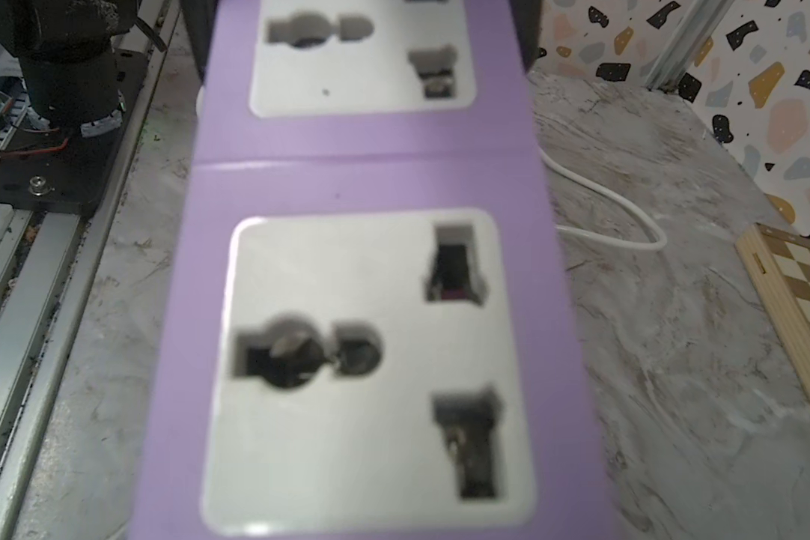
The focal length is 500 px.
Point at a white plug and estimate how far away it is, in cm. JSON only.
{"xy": [370, 426], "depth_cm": 5.0}
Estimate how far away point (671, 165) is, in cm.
60.9
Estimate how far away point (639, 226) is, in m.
0.510
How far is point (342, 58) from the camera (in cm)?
7.4
